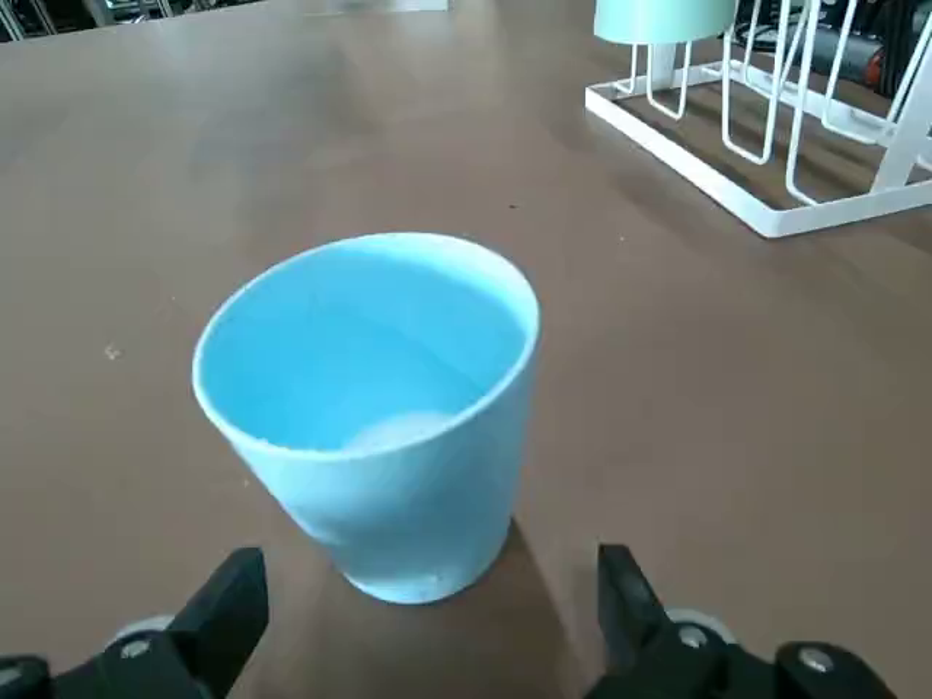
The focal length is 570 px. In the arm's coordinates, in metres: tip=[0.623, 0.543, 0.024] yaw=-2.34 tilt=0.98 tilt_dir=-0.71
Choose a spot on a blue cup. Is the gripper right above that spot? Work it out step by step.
Blue cup: pixel (423, 437)
Going straight down, the gripper lands at: (444, 581)
Gap right in the image ≈ 0.008 m (measured parallel to the ground, though from here the point appears left of the landing spot)
Gap up in the image ≈ -0.015 m (measured parallel to the ground, though from here the point appears above the landing spot)
Image right, in the arm's axes = (cos(yaw), sin(yaw)) = (cos(-2.34), sin(-2.34)) = (-0.696, -0.718)
Image up, in the arm's axes = (-sin(yaw), cos(yaw)) = (0.718, -0.696)
Move = gap right × image right + gap up × image up = 0.008 × (-0.696, -0.718) + (-0.015) × (0.718, -0.696) = (-0.016, 0.005) m
Goal = tip + move = (0.623, 0.543) + (-0.016, 0.005) = (0.607, 0.548) m
Length of the move = √((-0.016)² + 0.005²) = 0.017 m
Lined up (within 0.02 m)? 0.017 < 0.02, so yes
